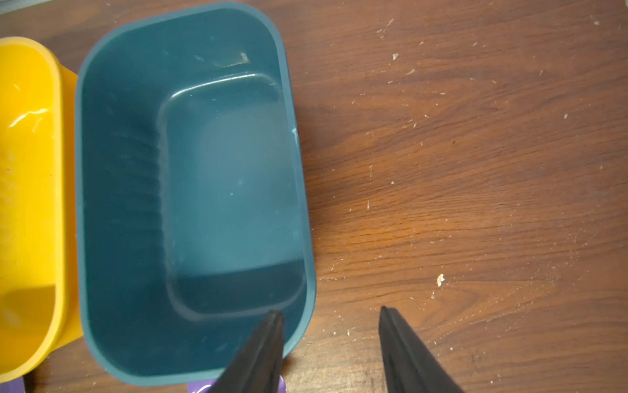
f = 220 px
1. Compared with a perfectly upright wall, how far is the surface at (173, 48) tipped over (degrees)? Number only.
11
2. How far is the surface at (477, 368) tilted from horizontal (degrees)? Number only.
0
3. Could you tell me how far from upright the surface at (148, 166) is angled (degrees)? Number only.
16
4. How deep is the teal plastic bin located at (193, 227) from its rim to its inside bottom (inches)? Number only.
2.6
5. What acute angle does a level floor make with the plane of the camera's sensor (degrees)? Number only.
9
